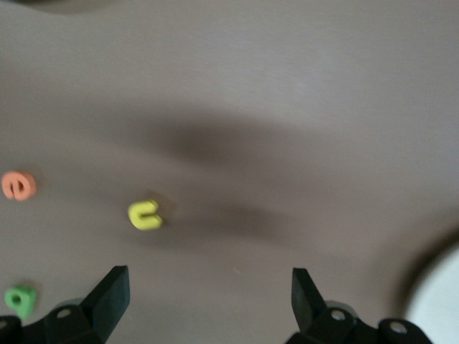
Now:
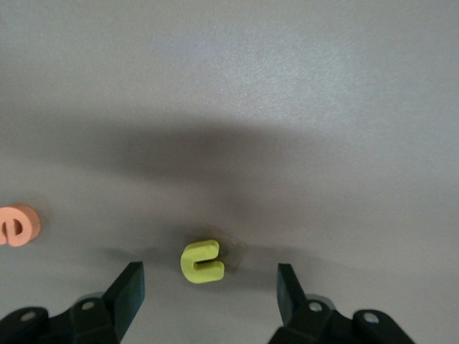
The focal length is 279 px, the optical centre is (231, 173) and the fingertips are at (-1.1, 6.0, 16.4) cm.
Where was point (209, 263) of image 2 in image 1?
[150, 216]
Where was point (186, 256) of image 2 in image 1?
[133, 210]
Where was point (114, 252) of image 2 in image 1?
[89, 205]
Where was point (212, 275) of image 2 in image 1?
[152, 225]
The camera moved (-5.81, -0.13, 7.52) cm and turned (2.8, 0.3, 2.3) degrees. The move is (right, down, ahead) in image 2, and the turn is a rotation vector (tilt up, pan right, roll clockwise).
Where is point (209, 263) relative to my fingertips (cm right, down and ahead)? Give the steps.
Same point in image 1: (150, 216)
Lens distortion: small
Without the rotation = (150, 216) rotated by (-2.8, -0.3, -2.3) degrees = (150, 233)
Parallax in x = 150 - 209 = -59 px
Pixels from centre = 150 - 231 = -81 px
Depth = (focal length * move right - pixels from centre * move ahead) / parallax = (279 * (-5.81) - (-81) * 7.52) / (-59) = (-1620.99 - (-609.12)) / (-59) = -1011.87 / (-59) = 17.2 cm
Right of the camera = (x - centre x) * depth / focal length = (209 - 231) * 17.2 / 279 = -1.4 cm
Down from the camera = (y - centre y) * depth / focal length = (263 - 173) * 17.2 / 279 = 5.5 cm
Offset = (right, down, depth) - fingertips = (-1.4, 5.5, 17.2) - (-1.1, 6.0, 16.4) = (-0.3, -0.5, 0.8) cm
Would closing now pinch that exact spot? maybe
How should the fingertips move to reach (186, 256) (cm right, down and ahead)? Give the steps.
Same point in image 1: (133, 210)
Lens distortion: small
Without the rotation = (133, 210) rotated by (-2.8, -0.3, -2.3) degrees = (132, 228)
Parallax in x = 132 - 186 = -54 px
Pixels from centre = 132 - 231 = -99 px
Depth = (focal length * move right - pixels from centre * move ahead) / parallax = (279 * (-5.81) - (-99) * 7.52) / (-54) = (-1620.99 - (-744.48)) / (-54) = -876.51 / (-54) = 16.2 cm
Right of the camera = (x - centre x) * depth / focal length = (186 - 231) * 16.2 / 279 = -2.6 cm
Down from the camera = (y - centre y) * depth / focal length = (256 - 173) * 16.2 / 279 = 4.8 cm
Offset = (right, down, depth) - fingertips = (-2.6, 4.8, 16.2) - (-1.1, 6.0, 16.4) = (-1.5, -1.2, -0.2) cm
Would closing now pinch that exact spot? maybe
